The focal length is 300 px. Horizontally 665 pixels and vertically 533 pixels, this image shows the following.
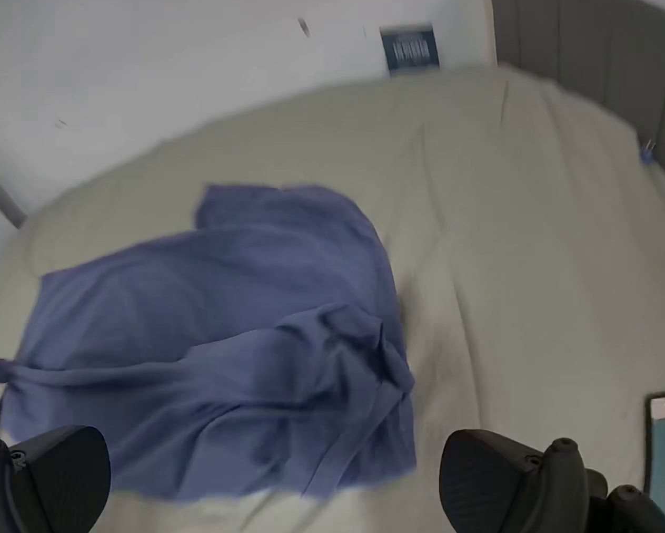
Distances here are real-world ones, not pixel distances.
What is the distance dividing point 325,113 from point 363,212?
0.399 metres

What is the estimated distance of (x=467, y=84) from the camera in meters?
0.616

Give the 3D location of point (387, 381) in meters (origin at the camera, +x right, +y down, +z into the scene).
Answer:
(0.044, 0.086, 0.215)

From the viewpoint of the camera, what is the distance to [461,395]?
8.41 inches

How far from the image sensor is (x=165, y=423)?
0.636 feet

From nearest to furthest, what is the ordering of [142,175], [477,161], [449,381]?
[449,381]
[477,161]
[142,175]

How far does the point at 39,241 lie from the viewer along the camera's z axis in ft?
2.046

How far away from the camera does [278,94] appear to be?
34.94 inches

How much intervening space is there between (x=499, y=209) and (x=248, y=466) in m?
0.369

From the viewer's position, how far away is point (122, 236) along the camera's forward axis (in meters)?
0.473

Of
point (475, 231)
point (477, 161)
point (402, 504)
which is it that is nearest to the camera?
point (402, 504)

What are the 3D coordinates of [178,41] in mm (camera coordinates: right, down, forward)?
(-444, -738, 695)

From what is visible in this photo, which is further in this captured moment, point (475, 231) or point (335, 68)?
point (335, 68)

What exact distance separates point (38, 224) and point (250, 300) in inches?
44.72

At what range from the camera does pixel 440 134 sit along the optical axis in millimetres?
457

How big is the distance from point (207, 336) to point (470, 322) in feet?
0.838

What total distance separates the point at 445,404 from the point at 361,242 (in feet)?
0.569

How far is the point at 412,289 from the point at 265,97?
0.889 m

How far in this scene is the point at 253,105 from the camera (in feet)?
2.955

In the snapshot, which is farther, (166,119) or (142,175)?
(166,119)

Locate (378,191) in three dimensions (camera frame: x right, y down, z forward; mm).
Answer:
(62, -99, 390)

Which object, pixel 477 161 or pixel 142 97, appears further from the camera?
pixel 142 97

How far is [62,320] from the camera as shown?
0.336m
